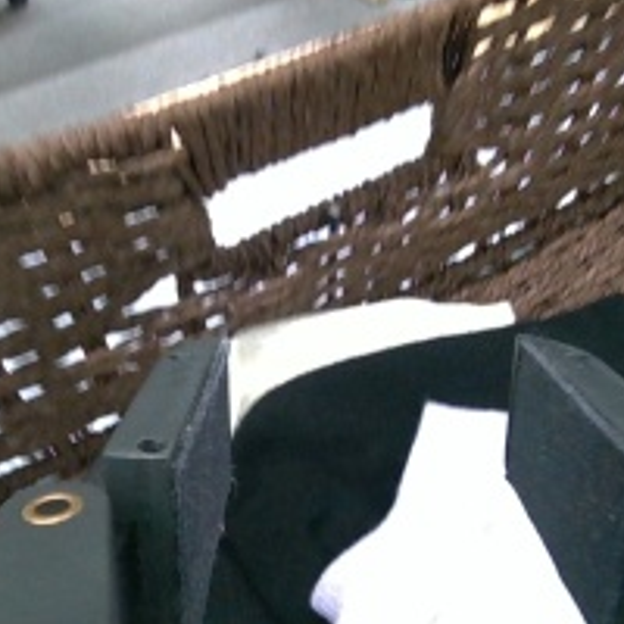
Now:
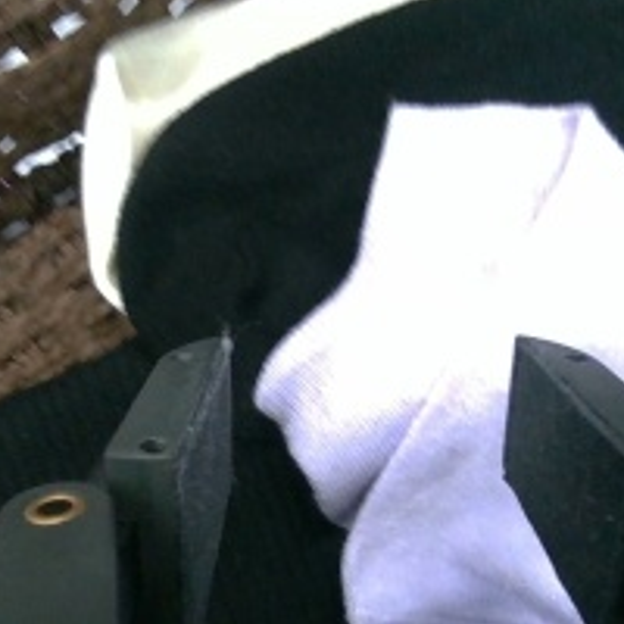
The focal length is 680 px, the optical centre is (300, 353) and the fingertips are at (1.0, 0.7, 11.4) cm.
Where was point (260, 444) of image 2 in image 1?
out of view
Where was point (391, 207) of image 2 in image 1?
[421, 471]
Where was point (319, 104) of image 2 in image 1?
[374, 395]
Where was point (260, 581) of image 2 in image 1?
out of view
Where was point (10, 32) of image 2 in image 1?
[181, 324]
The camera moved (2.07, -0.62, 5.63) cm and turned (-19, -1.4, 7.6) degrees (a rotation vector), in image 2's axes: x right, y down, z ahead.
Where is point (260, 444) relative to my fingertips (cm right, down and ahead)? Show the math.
Same point in image 1: out of view, so can't triangulate
Estimated depth ≈ 13.7 cm
Right of the camera = (x - centre x) * depth / focal length = (260 - 300) * 13.7 / 680 = -0.8 cm
Down from the camera = (y - centre y) * depth / focal length = (444 - 353) * 13.7 / 680 = 1.8 cm
From the fingertips = (right, down, depth) - fingertips = (-0.8, 1.8, 13.7) - (1.0, 0.7, 11.4) = (-1.8, 1.1, 2.3) cm
Is that point where the fingertips would close? no
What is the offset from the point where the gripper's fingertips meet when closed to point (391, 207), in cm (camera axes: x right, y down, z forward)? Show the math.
Same point in image 1: (421, 471)
Lens distortion: small
Corrected for the turn = (421, 471) rotated by (19, 1.4, -7.6) degrees = (438, 226)
Disparity in x = 438 - 391 = 47 px
Pixels from centre = 438 - 300 = 138 px
Depth = (focal length * move right - pixels from centre * move ahead) / disparity = (680 * 2.07 - 138 * 5.63) / 47 = (1407.6 - 776.94) / 47 = 630.66 / 47 = 13.4 cm
Right of the camera = (x - centre x) * depth / focal length = (391 - 300) * 13.4 / 680 = 1.8 cm
Down from the camera = (y - centre y) * depth / focal length = (207 - 353) * 13.4 / 680 = -2.9 cm
From the fingertips = (right, down, depth) - fingertips = (1.8, -2.9, 13.4) - (1.0, 0.7, 11.4) = (0.8, -3.6, 2.0) cm
Is that point where the fingertips would close? no
